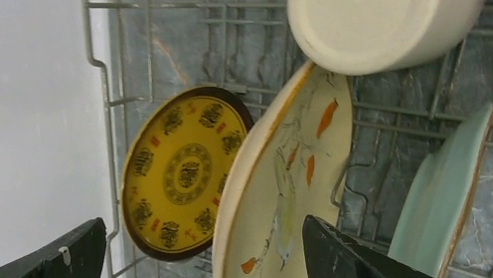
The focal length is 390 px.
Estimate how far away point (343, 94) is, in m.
0.273
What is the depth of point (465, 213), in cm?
13.9
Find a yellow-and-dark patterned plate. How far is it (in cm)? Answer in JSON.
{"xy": [181, 154], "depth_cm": 32.4}
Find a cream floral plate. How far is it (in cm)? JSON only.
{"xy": [289, 162], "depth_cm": 25.4}
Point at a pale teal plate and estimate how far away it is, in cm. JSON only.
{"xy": [431, 222], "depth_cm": 15.0}
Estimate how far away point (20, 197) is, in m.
0.432
